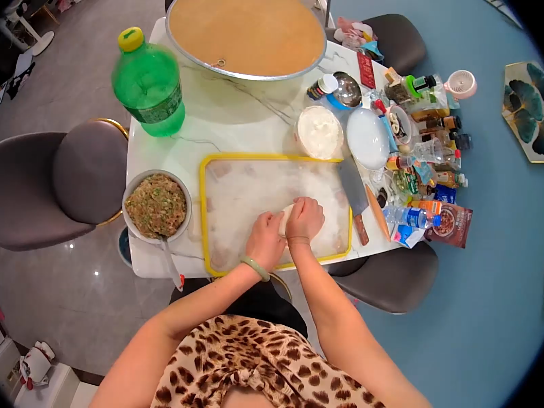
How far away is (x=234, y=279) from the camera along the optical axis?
37.1cm

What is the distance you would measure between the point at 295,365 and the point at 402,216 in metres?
0.591

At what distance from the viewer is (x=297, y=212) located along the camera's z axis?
1.558 feet

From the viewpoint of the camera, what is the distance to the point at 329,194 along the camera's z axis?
58.2 cm

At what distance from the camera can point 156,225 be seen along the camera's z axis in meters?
0.357

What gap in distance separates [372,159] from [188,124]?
1.860ft

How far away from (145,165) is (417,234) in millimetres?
912

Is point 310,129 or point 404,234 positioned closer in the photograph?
point 310,129

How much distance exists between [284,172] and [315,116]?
16.7 centimetres

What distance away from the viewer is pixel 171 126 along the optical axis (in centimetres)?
36.6

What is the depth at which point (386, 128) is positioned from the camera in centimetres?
62.2

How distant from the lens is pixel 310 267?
411 mm

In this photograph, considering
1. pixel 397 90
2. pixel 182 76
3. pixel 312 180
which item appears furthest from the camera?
pixel 397 90

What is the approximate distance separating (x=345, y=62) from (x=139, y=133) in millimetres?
715

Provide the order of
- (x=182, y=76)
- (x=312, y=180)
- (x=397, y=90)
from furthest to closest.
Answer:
(x=397, y=90) → (x=312, y=180) → (x=182, y=76)

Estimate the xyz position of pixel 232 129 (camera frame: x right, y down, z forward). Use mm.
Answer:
(-94, -182, 481)

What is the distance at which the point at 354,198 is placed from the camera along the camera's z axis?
61.5 cm

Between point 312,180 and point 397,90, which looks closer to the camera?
point 312,180

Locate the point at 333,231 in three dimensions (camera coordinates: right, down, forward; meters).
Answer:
(0.183, 0.082, 0.596)

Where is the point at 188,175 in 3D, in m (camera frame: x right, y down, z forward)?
(-0.192, -0.065, 0.452)

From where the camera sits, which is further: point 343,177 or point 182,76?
point 343,177

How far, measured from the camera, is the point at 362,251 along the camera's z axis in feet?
2.201

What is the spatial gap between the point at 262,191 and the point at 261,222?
95 mm
